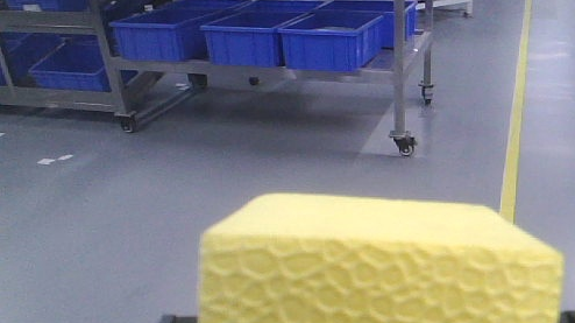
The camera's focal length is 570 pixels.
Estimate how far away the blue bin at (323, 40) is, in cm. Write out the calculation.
Physical size ≈ 43.6 cm
Edges: (281, 39), (379, 43)
Size in pixels = sqrt((379 - 281)^2 + (43 - 39)^2) = 98 px
Depth = focal length * physical size / size in pixels = 570 * 43.6 / 98 = 253.6 cm
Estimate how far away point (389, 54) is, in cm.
259.8
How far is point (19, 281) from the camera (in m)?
1.865
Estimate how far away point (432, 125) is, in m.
2.821
